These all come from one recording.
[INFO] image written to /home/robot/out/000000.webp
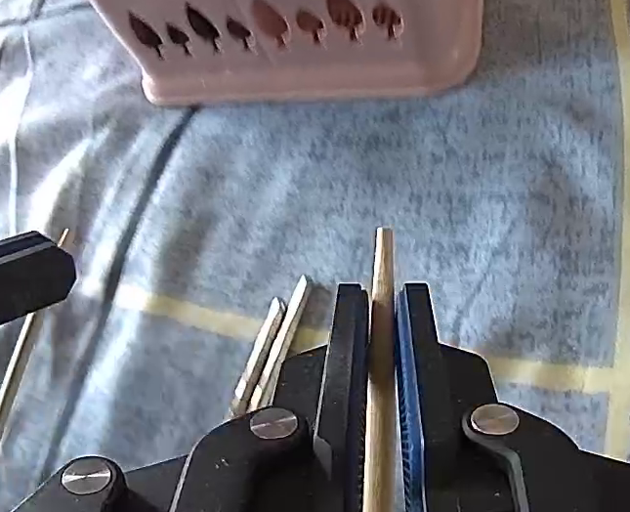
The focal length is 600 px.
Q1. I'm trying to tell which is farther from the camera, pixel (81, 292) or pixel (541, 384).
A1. Pixel (81, 292).

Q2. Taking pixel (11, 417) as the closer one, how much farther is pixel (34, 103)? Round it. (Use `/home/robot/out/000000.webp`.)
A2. 8 cm.

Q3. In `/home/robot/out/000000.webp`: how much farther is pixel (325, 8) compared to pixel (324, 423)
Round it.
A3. 10 cm.

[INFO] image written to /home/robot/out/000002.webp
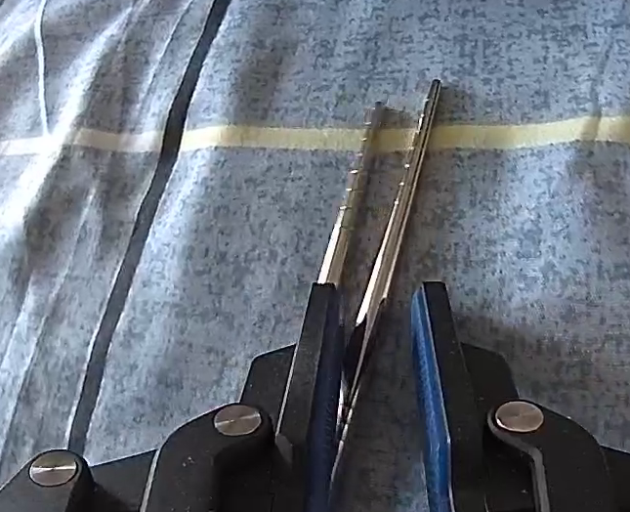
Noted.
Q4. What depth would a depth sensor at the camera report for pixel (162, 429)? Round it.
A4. 14 cm.

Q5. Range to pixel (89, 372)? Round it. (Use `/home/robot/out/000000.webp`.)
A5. 20 cm.

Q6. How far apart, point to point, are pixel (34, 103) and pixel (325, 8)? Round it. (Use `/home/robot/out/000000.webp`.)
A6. 18 cm.

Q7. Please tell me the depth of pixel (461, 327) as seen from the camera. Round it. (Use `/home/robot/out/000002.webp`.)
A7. 12 cm.

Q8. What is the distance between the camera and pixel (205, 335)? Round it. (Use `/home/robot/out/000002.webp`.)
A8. 15 cm.

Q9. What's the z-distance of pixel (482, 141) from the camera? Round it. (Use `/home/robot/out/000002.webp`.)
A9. 14 cm.

